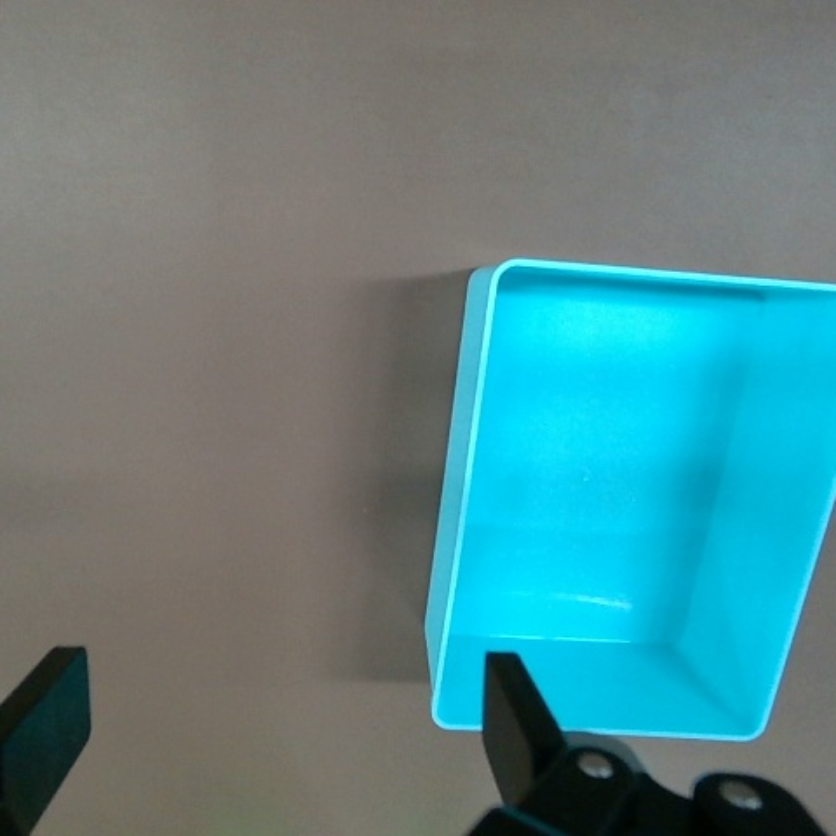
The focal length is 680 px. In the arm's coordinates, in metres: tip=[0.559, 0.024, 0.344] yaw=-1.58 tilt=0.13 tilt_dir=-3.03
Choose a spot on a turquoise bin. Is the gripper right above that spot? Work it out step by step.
Turquoise bin: pixel (655, 422)
Going straight down, the gripper lands at: (309, 385)
Gap right in the picture ≈ 0.265 m
Gap up in the picture ≈ -0.032 m
Picture right, in the arm's axes = (cos(yaw), sin(yaw)) = (cos(-1.58), sin(-1.58)) = (-0.009, -1.000)
Picture up, in the arm's axes = (-sin(yaw), cos(yaw)) = (1.000, -0.009)
Move = gap right × picture right + gap up × picture up = 0.265 × (-0.009, -1.000) + (-0.032) × (1.000, -0.009) = (-0.034, -0.265) m
New position = tip + move = (0.559, 0.024) + (-0.034, -0.265) = (0.525, -0.241) m
Distance to move = √((-0.034)² + (-0.265)²) = 0.267 m
Lined up (within 0.02 m)? 0.267 ≥ 0.02, so no
